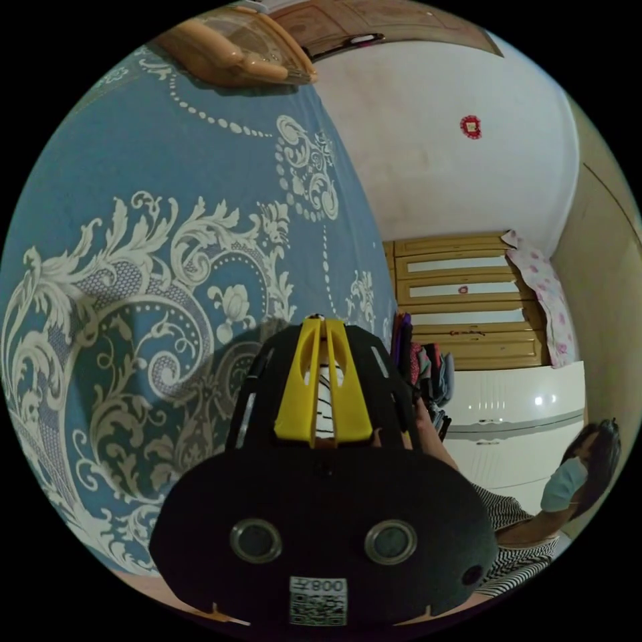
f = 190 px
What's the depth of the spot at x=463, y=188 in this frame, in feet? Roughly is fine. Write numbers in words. Six feet.
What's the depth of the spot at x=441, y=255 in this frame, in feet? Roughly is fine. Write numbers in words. Eight feet.
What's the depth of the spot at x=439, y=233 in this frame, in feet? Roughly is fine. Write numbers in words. Nine feet.
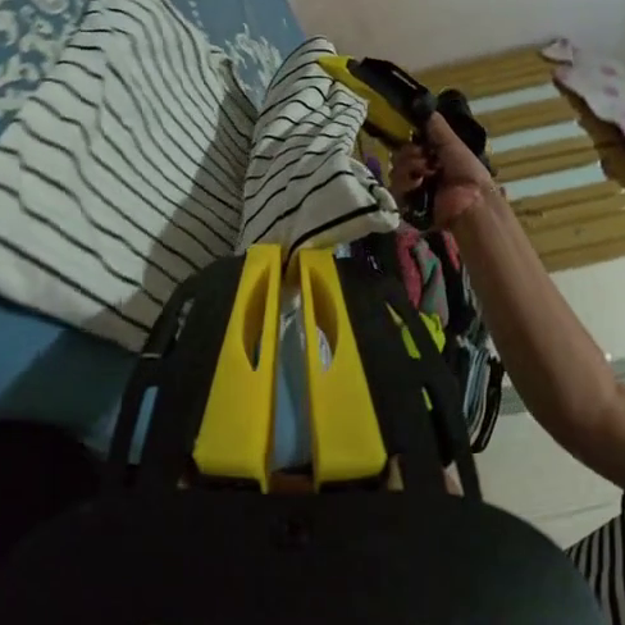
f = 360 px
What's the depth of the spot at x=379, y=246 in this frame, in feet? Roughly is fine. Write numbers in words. Four feet.
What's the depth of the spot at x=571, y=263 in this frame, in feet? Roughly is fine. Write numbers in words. Six feet.
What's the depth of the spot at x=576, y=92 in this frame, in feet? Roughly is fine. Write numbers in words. Seven feet.
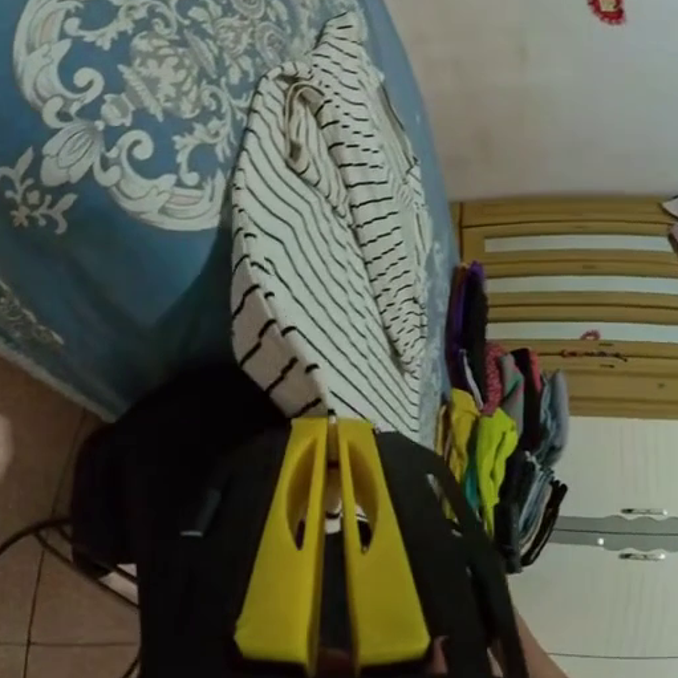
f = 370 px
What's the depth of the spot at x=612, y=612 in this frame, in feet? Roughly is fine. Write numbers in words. Four feet.
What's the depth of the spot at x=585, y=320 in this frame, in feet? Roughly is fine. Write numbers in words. Eight feet.
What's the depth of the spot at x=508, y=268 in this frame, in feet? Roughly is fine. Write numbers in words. Ten feet.
